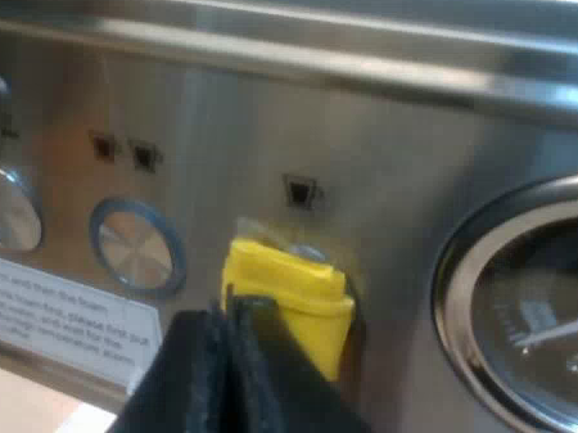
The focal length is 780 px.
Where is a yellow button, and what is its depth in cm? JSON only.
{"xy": [289, 289], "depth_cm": 11.9}
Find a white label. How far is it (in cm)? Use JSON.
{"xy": [27, 309], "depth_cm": 16.2}
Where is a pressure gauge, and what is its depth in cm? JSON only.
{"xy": [554, 328], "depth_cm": 10.9}
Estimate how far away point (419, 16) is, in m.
0.096
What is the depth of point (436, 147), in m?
0.101
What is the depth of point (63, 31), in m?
0.121
